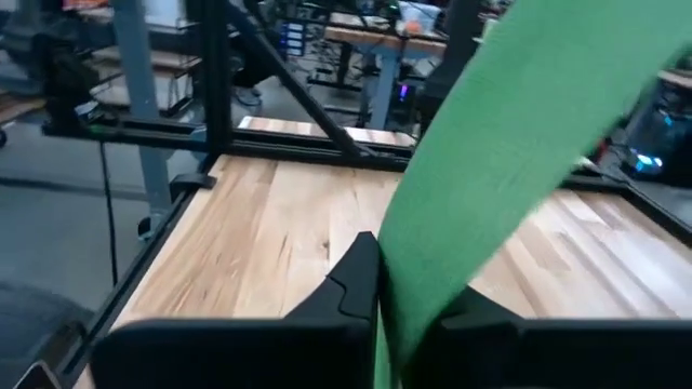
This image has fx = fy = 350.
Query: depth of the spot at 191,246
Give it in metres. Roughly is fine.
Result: Approx. 0.39 m
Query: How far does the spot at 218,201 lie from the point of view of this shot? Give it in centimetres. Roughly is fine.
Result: Approx. 47 cm
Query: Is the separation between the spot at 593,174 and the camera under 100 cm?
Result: Yes
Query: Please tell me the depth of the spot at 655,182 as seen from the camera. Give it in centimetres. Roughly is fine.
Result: Approx. 277 cm
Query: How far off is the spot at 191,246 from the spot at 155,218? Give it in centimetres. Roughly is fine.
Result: Approx. 120 cm
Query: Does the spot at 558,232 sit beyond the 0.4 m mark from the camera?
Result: Yes
